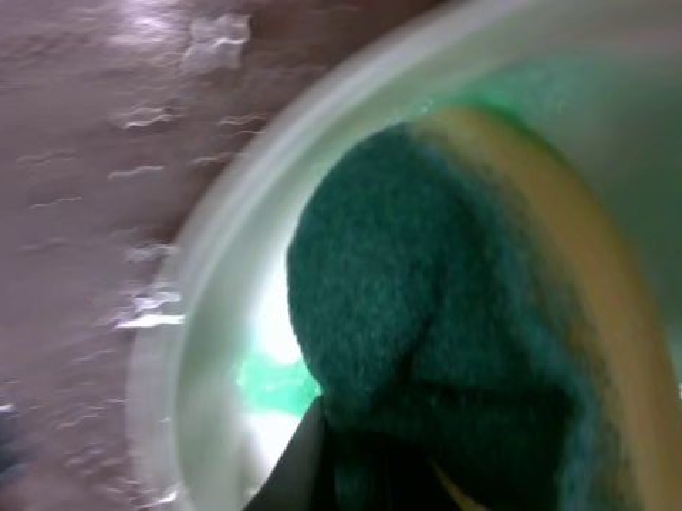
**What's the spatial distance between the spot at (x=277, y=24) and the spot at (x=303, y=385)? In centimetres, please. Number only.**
7.2

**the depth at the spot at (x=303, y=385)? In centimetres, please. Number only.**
10.2

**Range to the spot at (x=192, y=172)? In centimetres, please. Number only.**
8.9

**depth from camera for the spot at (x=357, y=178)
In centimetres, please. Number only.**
8.2

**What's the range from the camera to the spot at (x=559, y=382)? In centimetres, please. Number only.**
7.5

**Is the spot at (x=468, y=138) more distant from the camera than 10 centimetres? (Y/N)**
N

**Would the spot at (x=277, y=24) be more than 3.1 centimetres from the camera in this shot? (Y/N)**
Y

